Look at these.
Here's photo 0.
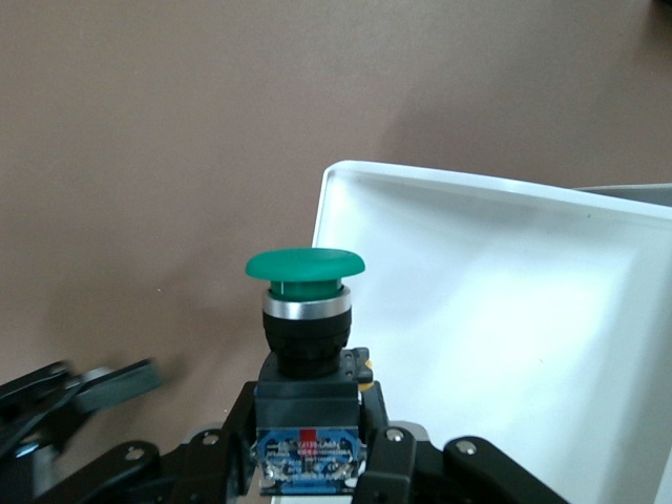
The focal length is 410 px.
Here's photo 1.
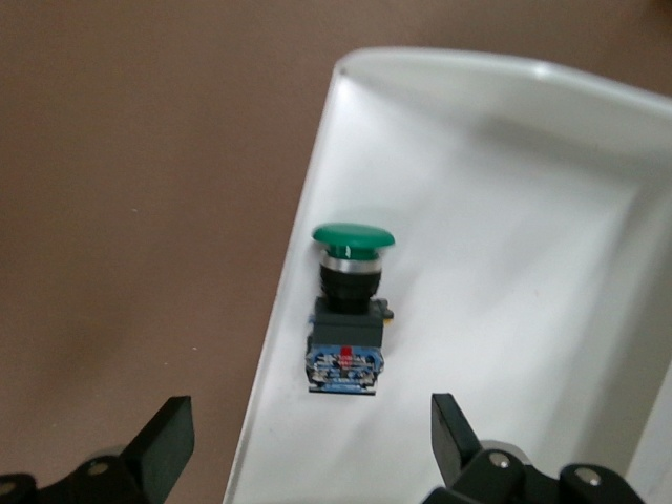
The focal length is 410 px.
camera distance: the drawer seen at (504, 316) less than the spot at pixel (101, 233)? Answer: yes
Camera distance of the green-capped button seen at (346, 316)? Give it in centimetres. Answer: 20.1
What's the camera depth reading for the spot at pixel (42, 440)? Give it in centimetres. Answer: 31.8
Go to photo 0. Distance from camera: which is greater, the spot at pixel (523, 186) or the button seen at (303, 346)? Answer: spot at pixel (523, 186)
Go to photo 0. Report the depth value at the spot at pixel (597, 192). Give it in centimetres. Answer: 27.7
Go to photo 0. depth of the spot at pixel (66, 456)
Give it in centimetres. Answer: 33.9
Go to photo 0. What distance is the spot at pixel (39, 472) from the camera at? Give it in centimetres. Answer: 21.6
